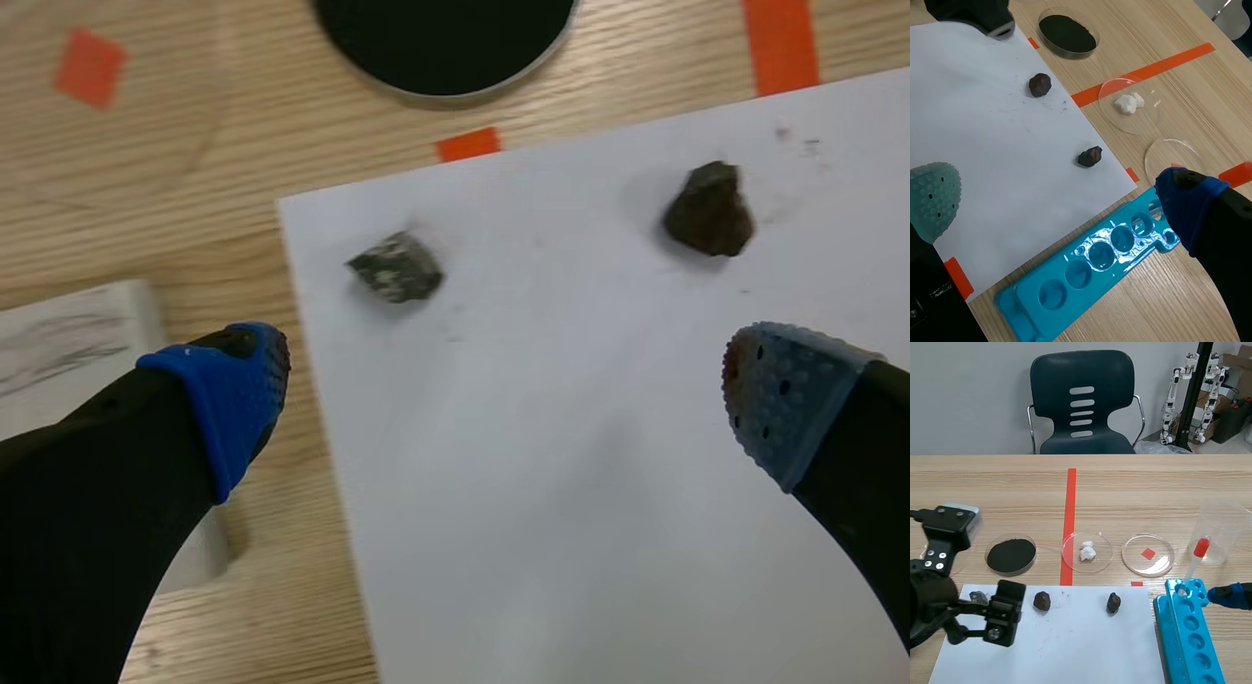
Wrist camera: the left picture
How much jaw opening does the dark rock at pixel column 707, row 211 require?
About 2.5 cm.

